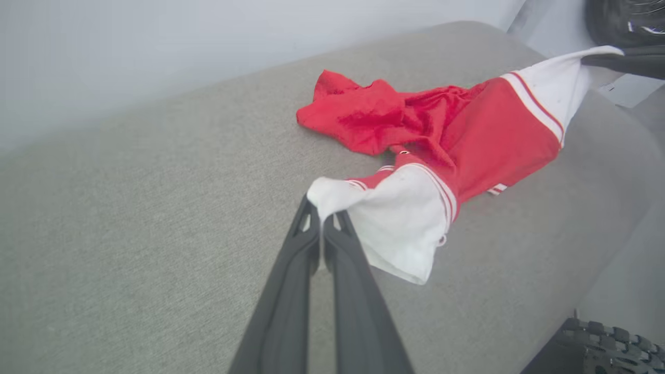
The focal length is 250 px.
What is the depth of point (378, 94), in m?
0.323
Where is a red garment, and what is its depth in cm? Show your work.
Location: (469, 131)
Opposite edges: (334, 137), (561, 139)
Size in pixels = sqrt((561 - 334)**2 + (139 - 137)**2) = 227 px
Physical size ~ 26.8 cm
Distance = focal length * physical size / size in pixels = 250 * 26.8 / 227 = 29.5 cm
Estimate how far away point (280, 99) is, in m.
0.379
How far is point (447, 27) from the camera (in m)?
0.559
